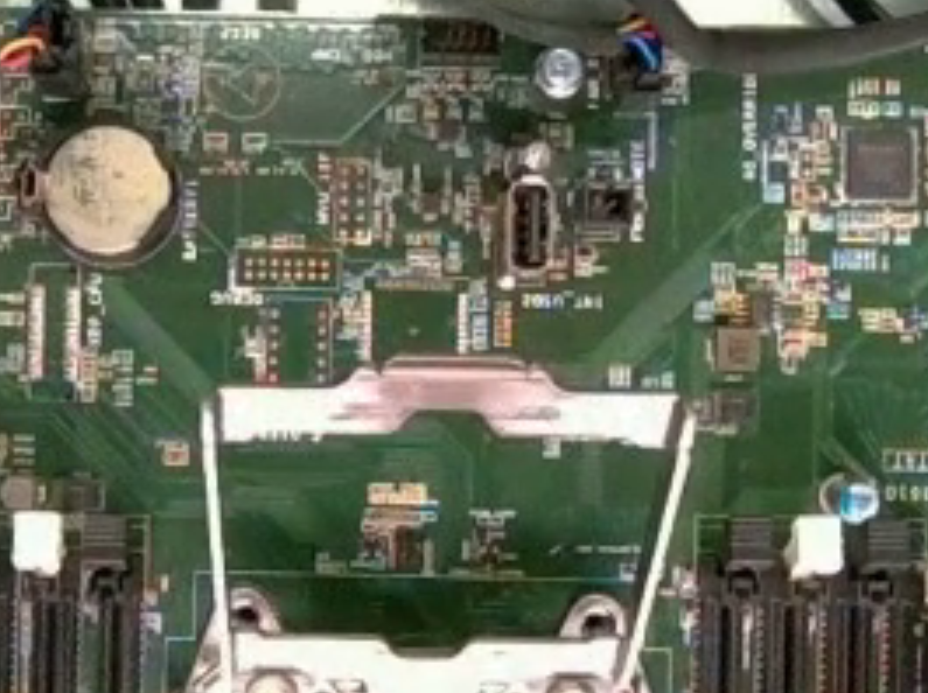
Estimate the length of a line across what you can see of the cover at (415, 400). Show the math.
True span ≈ 7.0 cm
Endpoints: (222, 399), (674, 403)
Apparent span = √((674 - 222)² + (403 - 399)²) = 452 px
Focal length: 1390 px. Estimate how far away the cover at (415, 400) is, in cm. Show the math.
Depth = focal length × true span / apparent span = 1390 × 7.0 / 452 = 21.5 cm
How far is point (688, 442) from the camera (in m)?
0.213
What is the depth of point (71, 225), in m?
0.213
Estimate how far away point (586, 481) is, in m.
0.219
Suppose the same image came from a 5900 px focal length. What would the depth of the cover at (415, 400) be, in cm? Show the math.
Depth = focal length × true span / apparent span = 5900 × 7.0 / 452 = 91.4 cm
